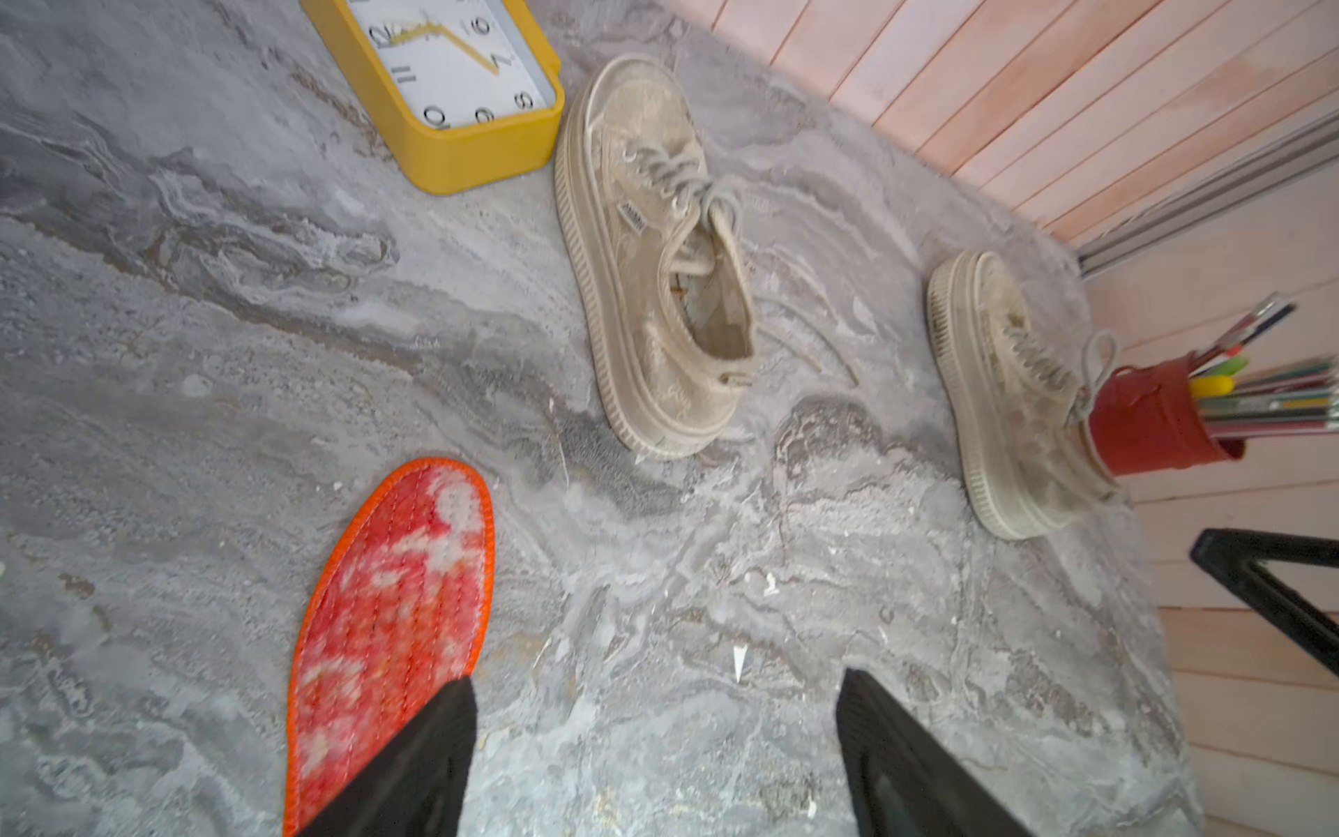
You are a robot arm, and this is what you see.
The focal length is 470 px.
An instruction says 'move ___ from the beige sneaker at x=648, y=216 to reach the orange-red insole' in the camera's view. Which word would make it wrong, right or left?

right

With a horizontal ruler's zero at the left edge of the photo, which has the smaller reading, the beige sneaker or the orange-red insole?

the orange-red insole

